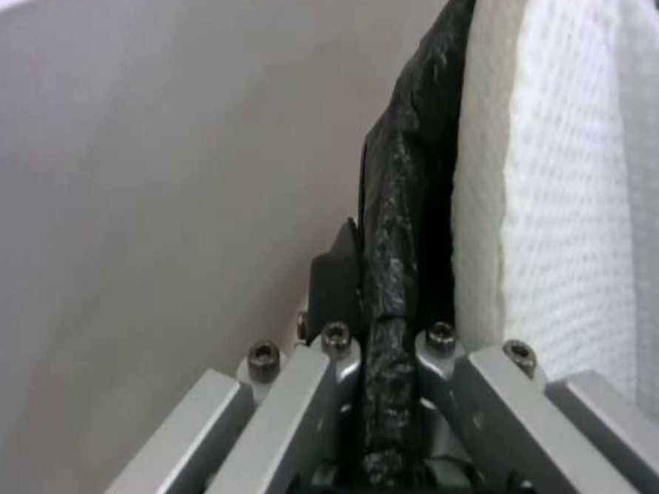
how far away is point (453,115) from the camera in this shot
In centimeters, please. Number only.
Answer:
12.3
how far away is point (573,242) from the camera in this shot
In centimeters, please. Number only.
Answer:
13.6
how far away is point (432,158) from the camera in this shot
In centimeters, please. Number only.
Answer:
12.2
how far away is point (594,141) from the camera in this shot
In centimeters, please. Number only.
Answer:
13.6
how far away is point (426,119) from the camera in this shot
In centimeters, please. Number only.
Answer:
12.2
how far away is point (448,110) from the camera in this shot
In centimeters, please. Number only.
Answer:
12.3
